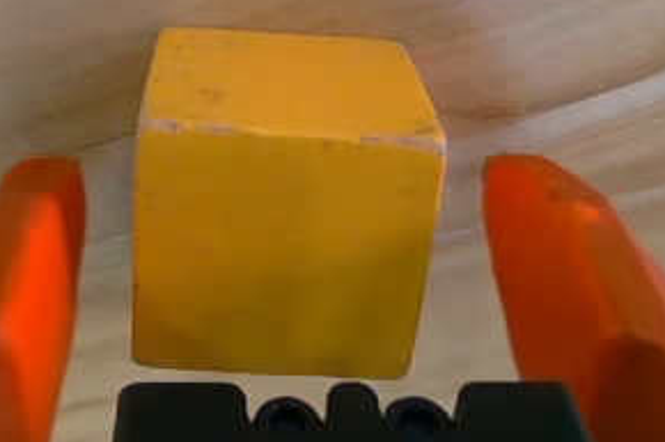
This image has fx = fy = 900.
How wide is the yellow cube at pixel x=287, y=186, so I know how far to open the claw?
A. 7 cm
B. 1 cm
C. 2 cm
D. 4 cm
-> D
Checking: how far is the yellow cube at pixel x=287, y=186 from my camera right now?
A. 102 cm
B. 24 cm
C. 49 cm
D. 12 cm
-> D
